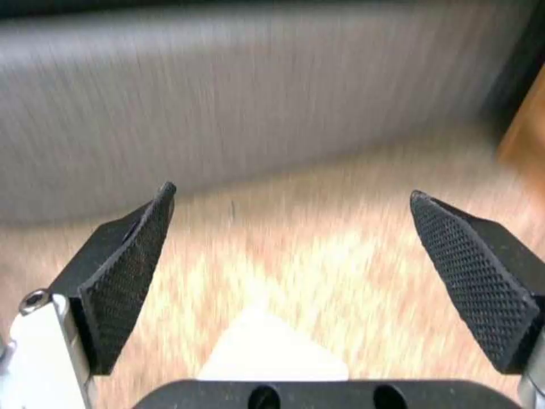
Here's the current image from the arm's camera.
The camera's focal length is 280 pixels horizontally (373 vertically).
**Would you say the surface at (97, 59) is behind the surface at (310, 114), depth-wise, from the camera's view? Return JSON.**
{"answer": false}

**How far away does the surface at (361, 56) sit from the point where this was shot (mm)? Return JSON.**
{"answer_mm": 351}

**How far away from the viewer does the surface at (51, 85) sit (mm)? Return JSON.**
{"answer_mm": 267}

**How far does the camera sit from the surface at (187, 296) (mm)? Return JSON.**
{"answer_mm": 364}

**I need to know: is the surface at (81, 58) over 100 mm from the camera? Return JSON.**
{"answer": true}

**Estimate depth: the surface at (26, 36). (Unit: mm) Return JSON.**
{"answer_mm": 244}

